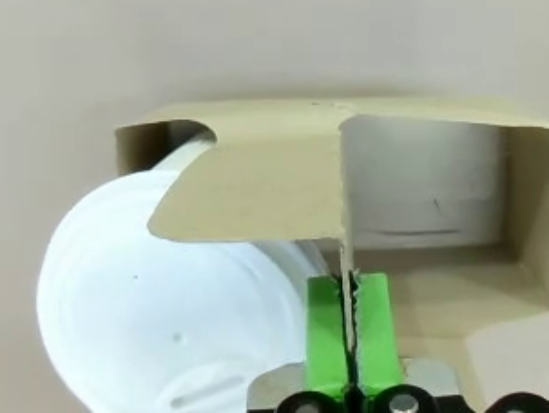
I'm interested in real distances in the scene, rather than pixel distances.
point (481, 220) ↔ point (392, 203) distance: 3 in
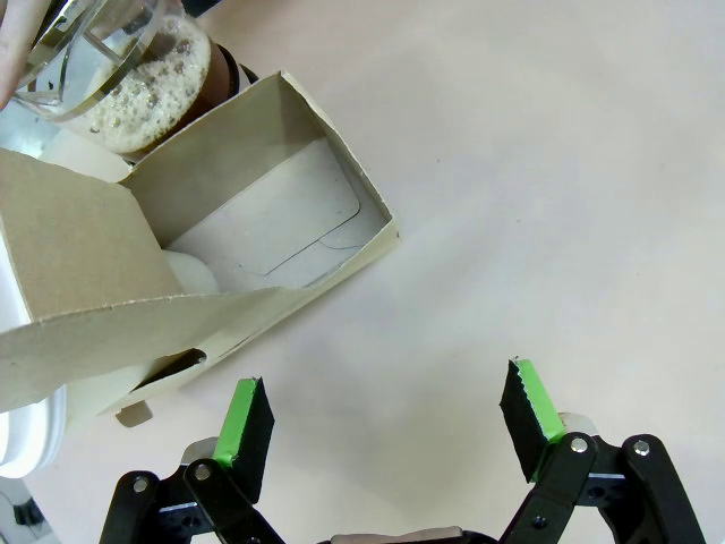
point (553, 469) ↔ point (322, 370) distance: 7 in
